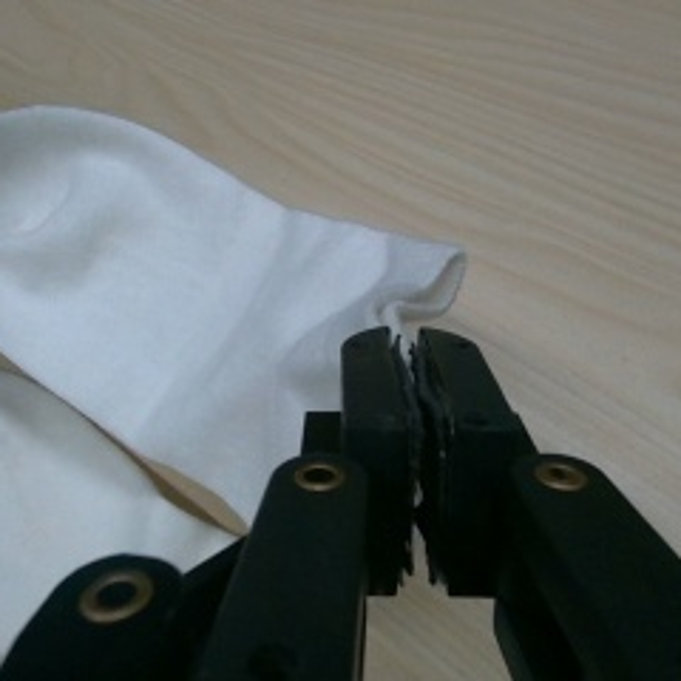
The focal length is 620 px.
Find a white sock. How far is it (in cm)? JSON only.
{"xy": [174, 296], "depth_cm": 17.8}
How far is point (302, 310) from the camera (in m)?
0.163
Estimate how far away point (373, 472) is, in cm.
7.7
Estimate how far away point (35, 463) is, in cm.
18.9
